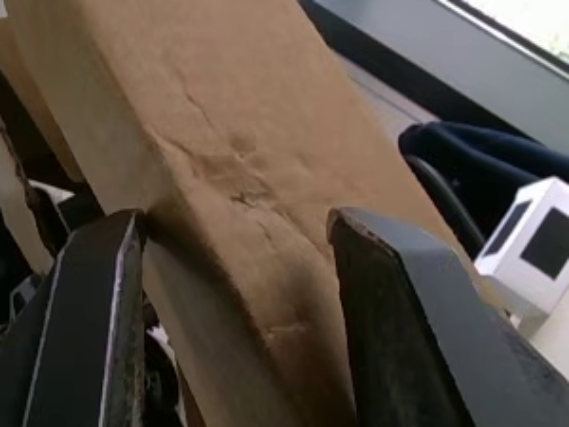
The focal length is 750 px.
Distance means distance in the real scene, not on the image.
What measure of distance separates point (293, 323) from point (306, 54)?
7.5 cm

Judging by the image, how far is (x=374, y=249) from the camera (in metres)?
0.08

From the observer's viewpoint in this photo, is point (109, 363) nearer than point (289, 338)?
Yes

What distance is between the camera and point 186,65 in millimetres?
116

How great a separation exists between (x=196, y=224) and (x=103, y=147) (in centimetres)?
2.2

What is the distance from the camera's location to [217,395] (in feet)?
0.34

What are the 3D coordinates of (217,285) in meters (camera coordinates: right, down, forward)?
(-0.009, 0.009, 0.097)

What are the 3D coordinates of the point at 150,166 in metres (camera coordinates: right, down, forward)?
(-0.018, -0.007, 0.101)

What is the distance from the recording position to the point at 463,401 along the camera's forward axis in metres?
0.07

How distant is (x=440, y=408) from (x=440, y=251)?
2.0 centimetres

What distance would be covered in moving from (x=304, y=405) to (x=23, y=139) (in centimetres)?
8.8

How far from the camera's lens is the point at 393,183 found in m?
0.14

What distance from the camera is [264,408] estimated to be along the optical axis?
95mm

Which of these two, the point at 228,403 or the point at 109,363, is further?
the point at 228,403

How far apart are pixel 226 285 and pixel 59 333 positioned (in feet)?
0.10

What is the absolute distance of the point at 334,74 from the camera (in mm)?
158

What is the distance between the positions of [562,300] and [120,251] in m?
0.61

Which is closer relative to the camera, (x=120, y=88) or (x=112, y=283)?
(x=112, y=283)

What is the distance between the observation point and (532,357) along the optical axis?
7.1 centimetres

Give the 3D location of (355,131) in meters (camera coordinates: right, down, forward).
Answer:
(0.014, -0.016, 0.147)

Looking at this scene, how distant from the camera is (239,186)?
0.11 m
